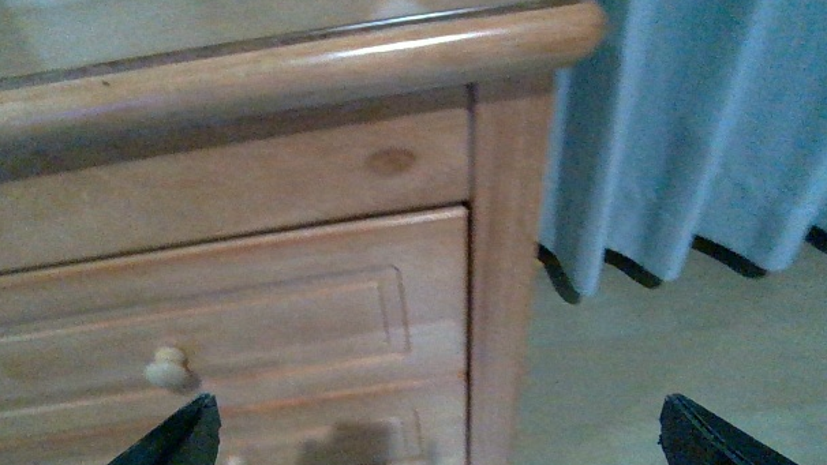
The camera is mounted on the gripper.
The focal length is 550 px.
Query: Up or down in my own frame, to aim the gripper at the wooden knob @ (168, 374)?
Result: In the end effector's frame, pointing straight at the wooden knob @ (168, 374) requires the gripper to move down.
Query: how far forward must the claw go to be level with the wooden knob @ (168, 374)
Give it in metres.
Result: Projected onto the approach axis, the distance from the fingertips to the wooden knob @ (168, 374) comes to 0.202 metres.
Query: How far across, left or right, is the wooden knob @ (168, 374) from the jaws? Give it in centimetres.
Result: The side offset from the fingertips to the wooden knob @ (168, 374) works out to 15.4 centimetres left.
